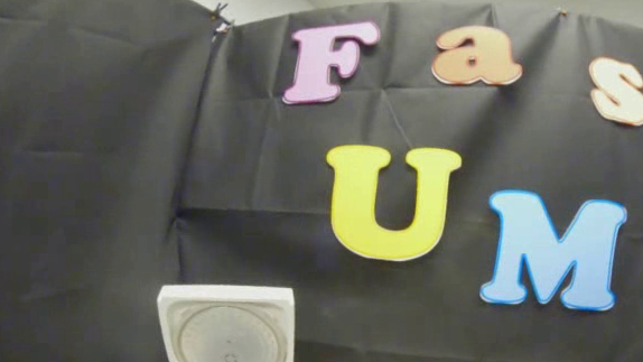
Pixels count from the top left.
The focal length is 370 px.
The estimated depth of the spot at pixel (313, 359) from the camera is 37.6 inches.
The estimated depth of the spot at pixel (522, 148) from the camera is 32.0 inches.
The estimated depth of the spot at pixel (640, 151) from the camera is 25.7 inches.
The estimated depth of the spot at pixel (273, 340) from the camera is 24.1 inches.
